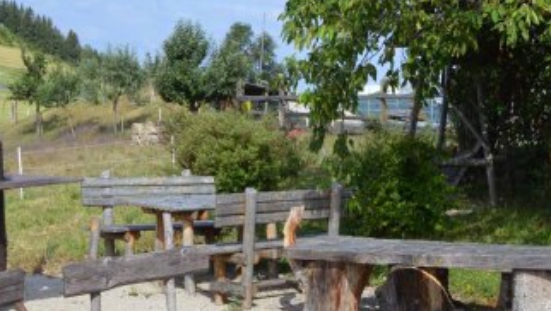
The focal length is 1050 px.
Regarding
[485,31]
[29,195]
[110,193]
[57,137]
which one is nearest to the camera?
[110,193]

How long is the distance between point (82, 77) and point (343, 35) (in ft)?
111

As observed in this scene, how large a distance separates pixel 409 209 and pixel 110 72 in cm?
3277

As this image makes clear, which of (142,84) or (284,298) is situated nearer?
(284,298)

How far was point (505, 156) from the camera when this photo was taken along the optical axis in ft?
53.0

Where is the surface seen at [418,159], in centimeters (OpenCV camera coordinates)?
(163, 5, 1195)

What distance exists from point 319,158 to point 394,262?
12697 millimetres

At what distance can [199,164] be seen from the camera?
14.2 metres

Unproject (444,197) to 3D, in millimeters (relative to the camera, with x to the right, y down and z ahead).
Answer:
(1946, 480, 12036)

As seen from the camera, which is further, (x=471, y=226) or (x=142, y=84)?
(x=142, y=84)

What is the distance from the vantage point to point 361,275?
33.8ft

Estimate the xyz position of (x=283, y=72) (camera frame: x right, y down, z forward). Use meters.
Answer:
(0.09, -0.90, 11.61)

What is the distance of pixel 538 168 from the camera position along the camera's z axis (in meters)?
15.4

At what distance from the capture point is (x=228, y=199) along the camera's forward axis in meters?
11.6

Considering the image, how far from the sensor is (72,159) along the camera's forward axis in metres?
29.0

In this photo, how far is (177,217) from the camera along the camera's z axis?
12600 mm

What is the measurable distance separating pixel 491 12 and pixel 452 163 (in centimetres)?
542

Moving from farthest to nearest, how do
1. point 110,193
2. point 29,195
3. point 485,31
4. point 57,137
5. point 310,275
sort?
point 57,137 > point 29,195 > point 485,31 > point 110,193 > point 310,275

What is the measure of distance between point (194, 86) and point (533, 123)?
23.3 metres

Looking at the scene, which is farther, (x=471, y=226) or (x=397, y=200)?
(x=471, y=226)

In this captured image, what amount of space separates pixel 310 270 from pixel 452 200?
9.46 ft

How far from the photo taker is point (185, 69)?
38.3 meters

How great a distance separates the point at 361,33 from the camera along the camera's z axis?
10860 mm
